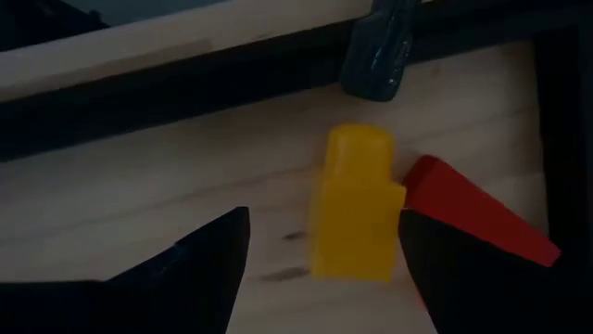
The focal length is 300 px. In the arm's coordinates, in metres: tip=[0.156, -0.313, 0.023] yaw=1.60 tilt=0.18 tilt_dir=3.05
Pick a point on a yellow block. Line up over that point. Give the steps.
Yellow block: pixel (356, 206)
Spot straight below the gripper: (328, 220)
Error right in the image ≈ 0.009 m
Error up in the image ≈ 0.005 m
Image right, in the arm's axes = (cos(yaw), sin(yaw)) = (cos(1.60), sin(1.60)) = (-0.029, 1.000)
Image up, in the arm's axes = (-sin(yaw), cos(yaw)) = (-1.000, -0.029)
Move = error right * image right + error up * image up = 0.009 * (-0.029, 1.000) + 0.005 * (-1.000, -0.029) = (-0.005, 0.009) m
Goal = tip + move = (0.156, -0.313) + (-0.005, 0.009) = (0.151, -0.304) m
Distance to move = sqrt((-0.005)^2 + 0.009^2) = 0.010 m
Lined up before the move (within 0.02 m)? 0.010 < 0.02, so yes
